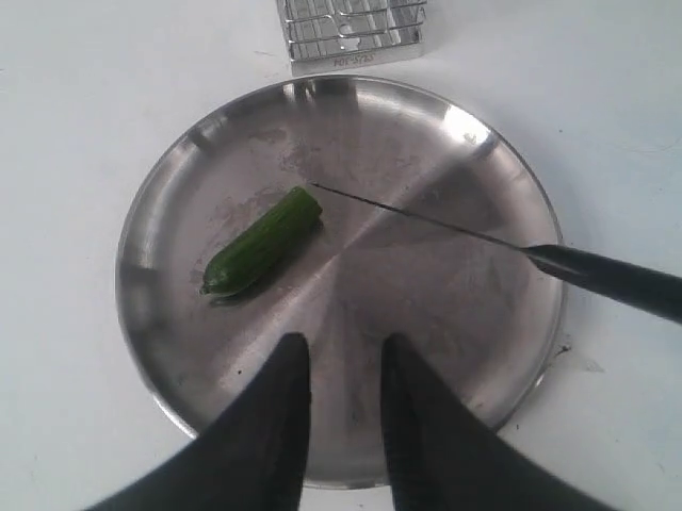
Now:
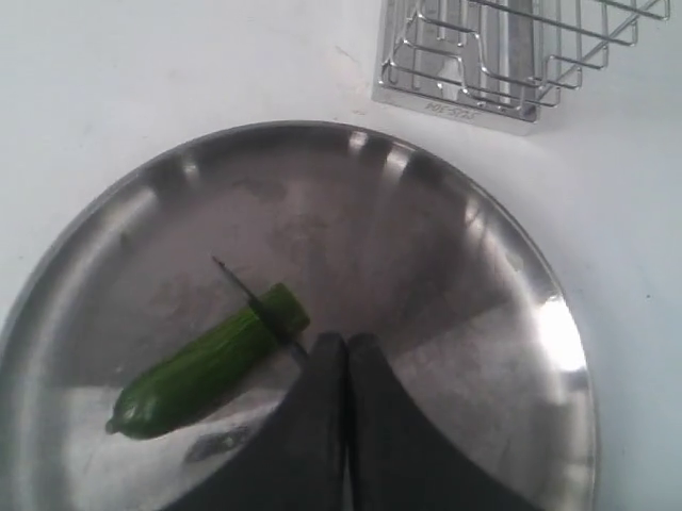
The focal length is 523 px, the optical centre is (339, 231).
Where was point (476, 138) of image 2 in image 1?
[388, 74]
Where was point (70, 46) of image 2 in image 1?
[79, 123]
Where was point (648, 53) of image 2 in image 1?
out of view
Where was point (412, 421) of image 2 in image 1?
on the gripper
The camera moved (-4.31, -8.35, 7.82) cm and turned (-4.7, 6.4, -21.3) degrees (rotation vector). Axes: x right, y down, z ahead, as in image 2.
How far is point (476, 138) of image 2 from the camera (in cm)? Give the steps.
Match in image 1: (388, 74)
Lens distortion: small
Without the rotation = (388, 74) rotated by (4.7, -6.4, 21.3) degrees = (394, 47)
Shift in y = 47 - 138 = -91 px
Pixels from centre = 47 - 231 = -184 px
Depth = (focal length · move down - pixels from centre · move ahead) / shift = (523 · (-8.35) - (-184) · 7.82) / (-91) = (-4367.05 - (-1438.88)) / (-91) = -2928.17 / (-91) = 32.2 cm
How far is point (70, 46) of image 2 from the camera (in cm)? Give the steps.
Match in image 1: (79, 123)
Lens distortion: small
Without the rotation = (79, 123) rotated by (4.7, -6.4, 21.3) degrees = (66, -37)
Shift in y = -37 - 46 = -83 px
Pixels from centre = -37 - 231 = -268 px
Depth = (focal length · move down - pixels from centre · move ahead) / shift = (523 · (-8.35) - (-268) · 7.82) / (-83) = (-4367.05 - (-2095.76)) / (-83) = -2271.29 / (-83) = 27.4 cm
